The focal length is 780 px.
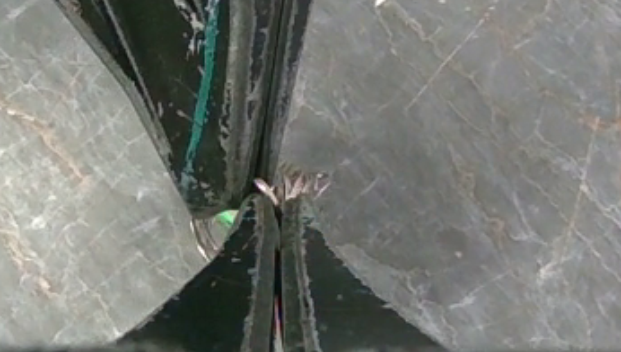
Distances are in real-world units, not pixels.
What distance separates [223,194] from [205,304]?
51mm

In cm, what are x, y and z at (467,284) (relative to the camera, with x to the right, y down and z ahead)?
(6.7, 4.6, 33.7)

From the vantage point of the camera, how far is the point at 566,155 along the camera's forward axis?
358 mm

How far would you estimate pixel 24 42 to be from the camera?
12.79 inches

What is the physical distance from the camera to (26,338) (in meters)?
0.30

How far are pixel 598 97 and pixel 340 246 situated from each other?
0.14m

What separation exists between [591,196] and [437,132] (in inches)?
3.01

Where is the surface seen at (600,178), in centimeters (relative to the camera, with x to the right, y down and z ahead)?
(13.2, 0.1, 35.9)

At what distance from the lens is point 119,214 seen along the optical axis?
0.32 metres

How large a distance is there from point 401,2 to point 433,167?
8.0 centimetres

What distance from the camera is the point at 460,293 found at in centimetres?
33.5

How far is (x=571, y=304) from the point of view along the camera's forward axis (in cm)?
34.3

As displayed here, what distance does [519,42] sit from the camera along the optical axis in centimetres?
36.7

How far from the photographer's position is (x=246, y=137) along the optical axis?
13.6 centimetres

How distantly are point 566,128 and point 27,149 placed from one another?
0.785 ft

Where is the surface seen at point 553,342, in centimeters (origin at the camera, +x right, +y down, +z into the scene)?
(10.3, 7.0, 33.8)

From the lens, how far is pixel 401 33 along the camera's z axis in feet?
1.17

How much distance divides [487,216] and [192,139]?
0.23 metres
